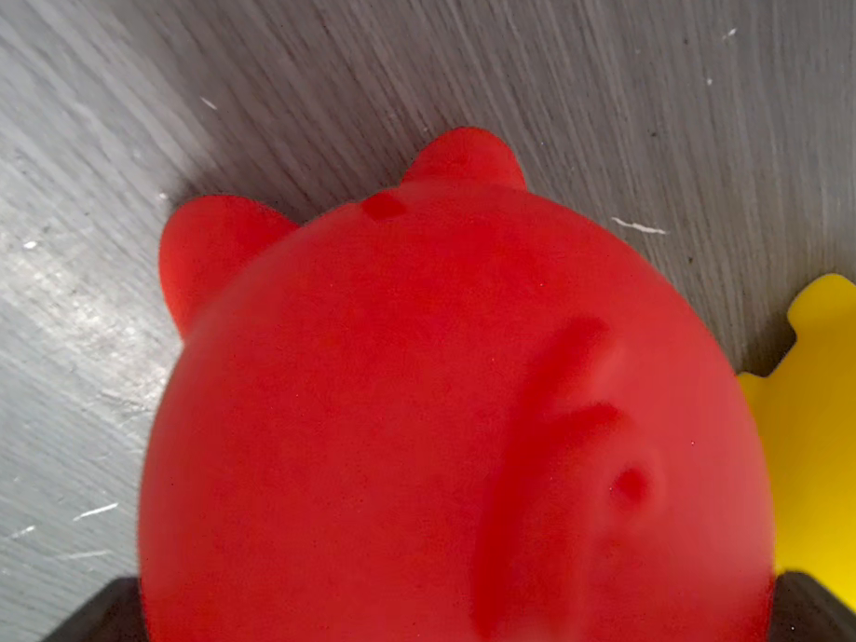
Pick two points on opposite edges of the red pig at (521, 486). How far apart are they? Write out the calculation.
Real size ≈ 8.6 cm
Endpoints: (140, 504), (765, 476)
Apparent size = √((765 − 140)² + (504 − 476)²) = 626 px
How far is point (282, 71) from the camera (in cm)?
12.8
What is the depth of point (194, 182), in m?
0.133
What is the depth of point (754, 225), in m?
0.210
